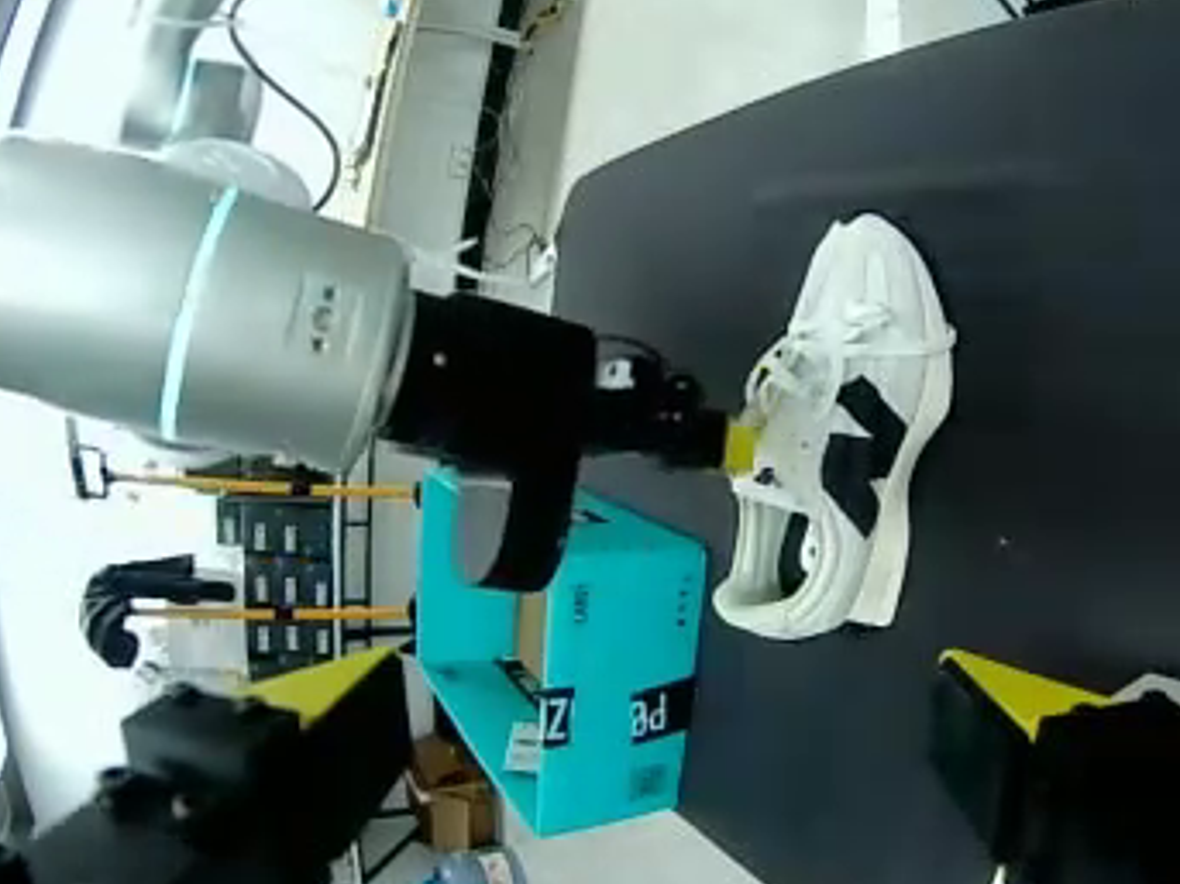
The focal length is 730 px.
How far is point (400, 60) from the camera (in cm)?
251.0
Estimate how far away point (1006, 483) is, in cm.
40.9
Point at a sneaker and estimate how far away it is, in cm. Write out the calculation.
Location: (844, 400)
Opposite edges: (785, 638), (891, 229)
Size in pixels = sqrt((891 - 785)^2 + (638 - 229)^2) = 423 px
Real size: about 27.4 cm
Depth = focal length * real size / size in pixels = 730 * 27.4 / 423 = 47.3 cm
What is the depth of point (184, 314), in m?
0.194
